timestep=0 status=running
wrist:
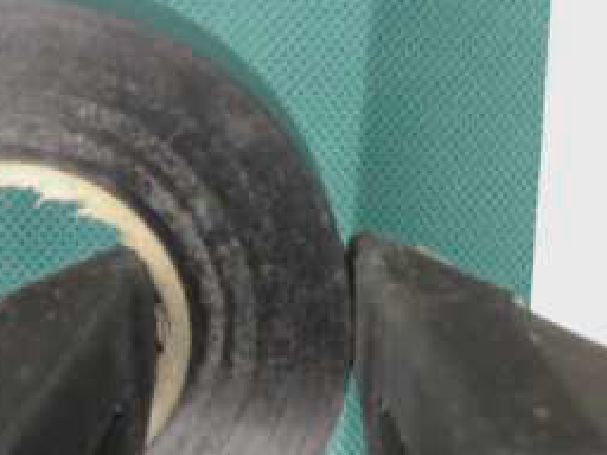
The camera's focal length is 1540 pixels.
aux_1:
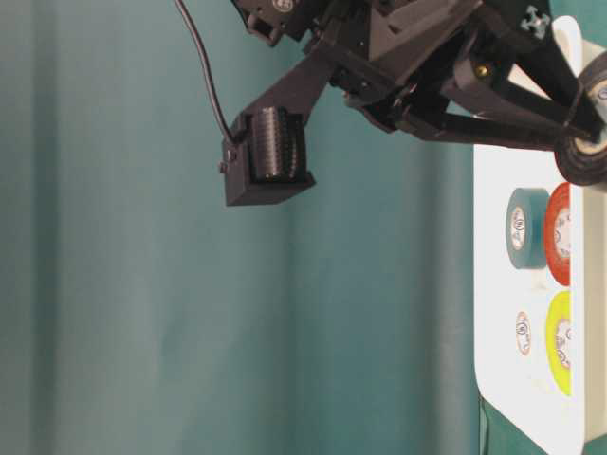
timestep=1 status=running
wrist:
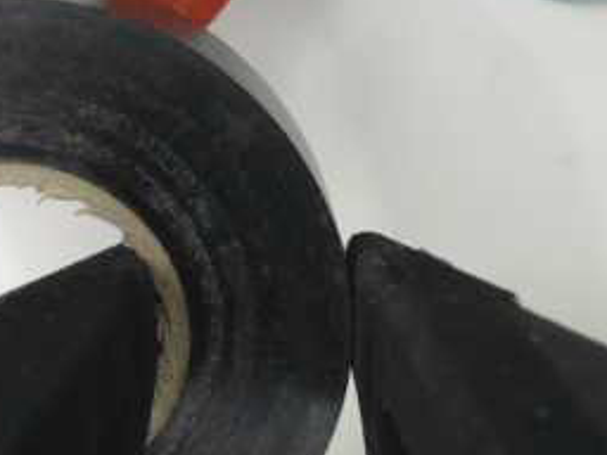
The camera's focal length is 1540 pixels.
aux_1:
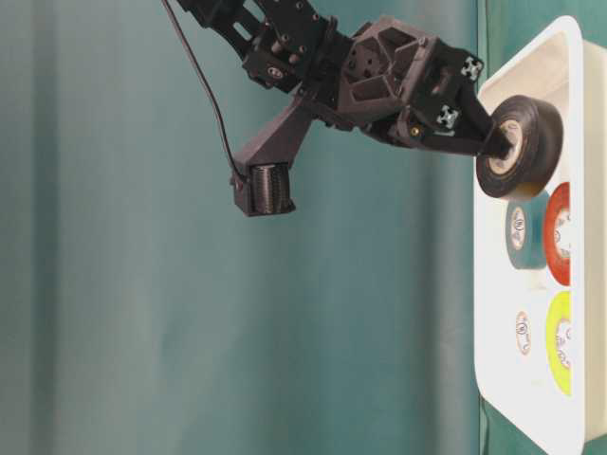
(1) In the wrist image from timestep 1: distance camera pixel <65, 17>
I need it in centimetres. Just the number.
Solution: 15.2
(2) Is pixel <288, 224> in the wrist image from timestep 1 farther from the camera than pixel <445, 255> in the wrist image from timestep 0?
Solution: Nope
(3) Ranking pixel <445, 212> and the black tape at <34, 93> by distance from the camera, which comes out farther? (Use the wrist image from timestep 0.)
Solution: pixel <445, 212>
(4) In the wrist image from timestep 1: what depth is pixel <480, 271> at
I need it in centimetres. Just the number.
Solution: 24.9
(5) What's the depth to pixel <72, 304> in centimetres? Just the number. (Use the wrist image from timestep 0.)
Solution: 12.6
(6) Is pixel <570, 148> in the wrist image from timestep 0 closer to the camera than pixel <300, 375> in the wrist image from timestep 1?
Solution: Nope
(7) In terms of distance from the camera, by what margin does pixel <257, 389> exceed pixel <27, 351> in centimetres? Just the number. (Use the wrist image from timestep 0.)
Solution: 4.9
